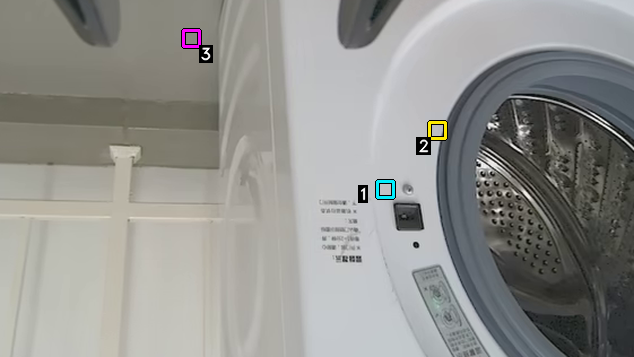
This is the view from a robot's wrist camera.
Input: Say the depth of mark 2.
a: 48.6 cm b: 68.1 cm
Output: a
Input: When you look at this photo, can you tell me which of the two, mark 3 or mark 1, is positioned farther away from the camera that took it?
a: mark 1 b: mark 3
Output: b
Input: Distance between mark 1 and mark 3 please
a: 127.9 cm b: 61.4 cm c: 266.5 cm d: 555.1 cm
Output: b
